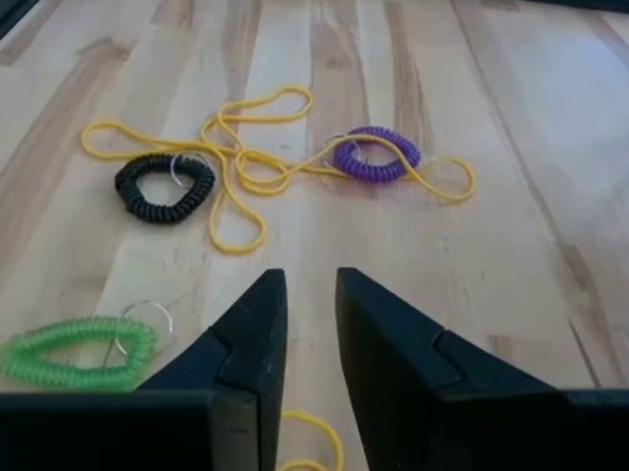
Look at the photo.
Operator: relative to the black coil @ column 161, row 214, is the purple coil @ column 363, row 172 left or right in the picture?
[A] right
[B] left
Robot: [A]
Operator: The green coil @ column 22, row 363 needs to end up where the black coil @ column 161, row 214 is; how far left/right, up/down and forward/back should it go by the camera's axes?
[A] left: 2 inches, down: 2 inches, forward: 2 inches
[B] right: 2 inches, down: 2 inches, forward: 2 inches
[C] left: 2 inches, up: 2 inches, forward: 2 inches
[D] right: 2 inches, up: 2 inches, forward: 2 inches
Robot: [D]
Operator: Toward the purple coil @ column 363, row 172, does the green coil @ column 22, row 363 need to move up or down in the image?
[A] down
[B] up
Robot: [B]
